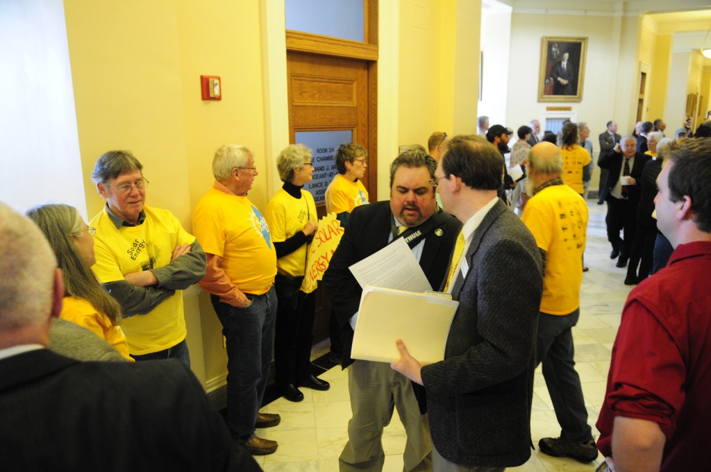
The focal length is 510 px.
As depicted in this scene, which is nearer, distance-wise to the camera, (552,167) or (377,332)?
(377,332)

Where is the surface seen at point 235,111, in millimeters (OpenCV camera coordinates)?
(-752, -782, 3219)

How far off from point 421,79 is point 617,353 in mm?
4217

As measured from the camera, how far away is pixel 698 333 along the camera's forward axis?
1.13 meters

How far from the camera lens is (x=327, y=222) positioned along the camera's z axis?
329 centimetres

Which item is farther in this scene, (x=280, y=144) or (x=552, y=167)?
(x=280, y=144)

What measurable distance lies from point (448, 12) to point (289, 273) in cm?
335

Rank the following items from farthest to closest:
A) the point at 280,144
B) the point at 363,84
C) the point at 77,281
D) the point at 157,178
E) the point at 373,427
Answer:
the point at 363,84, the point at 280,144, the point at 157,178, the point at 373,427, the point at 77,281

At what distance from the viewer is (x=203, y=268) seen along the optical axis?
8.28 ft

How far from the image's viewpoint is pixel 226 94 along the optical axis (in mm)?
3150

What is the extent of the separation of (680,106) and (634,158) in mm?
12805

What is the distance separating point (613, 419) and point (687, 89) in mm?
19616

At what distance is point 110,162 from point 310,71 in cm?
199

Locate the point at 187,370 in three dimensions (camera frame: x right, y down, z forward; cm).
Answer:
(-28, 23, 86)

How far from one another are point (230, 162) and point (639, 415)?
7.49 ft

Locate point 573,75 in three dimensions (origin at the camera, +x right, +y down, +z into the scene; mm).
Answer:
(5070, -3732, 11906)

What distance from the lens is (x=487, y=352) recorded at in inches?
59.8

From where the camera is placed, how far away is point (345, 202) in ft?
12.4

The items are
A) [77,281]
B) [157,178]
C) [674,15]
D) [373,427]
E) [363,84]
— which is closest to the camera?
[77,281]

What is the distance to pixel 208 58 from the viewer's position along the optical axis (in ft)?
9.93

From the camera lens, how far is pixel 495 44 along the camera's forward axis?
11.4m

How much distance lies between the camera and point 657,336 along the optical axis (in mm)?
1138

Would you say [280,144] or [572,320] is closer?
[572,320]
